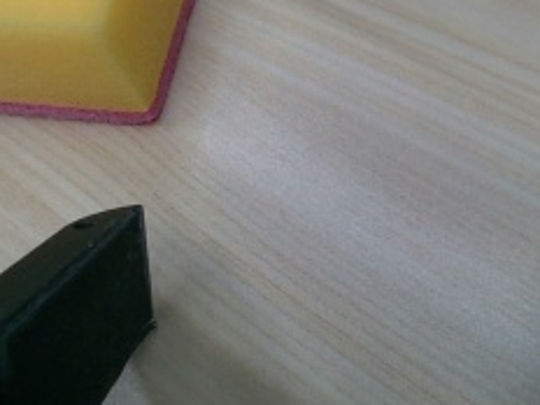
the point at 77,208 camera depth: 11.4 centimetres
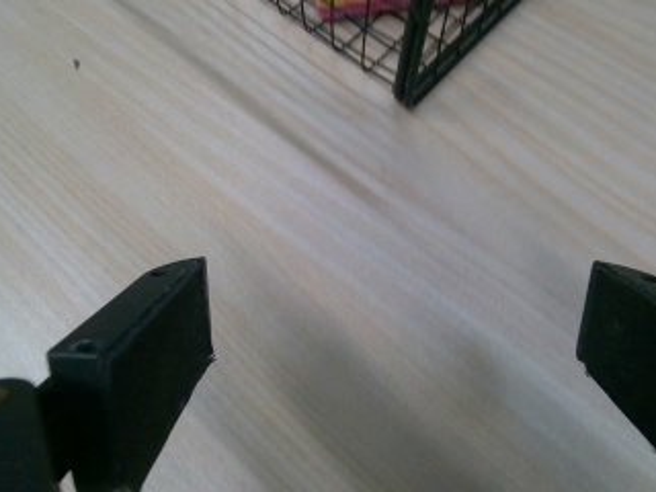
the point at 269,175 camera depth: 14.4 centimetres
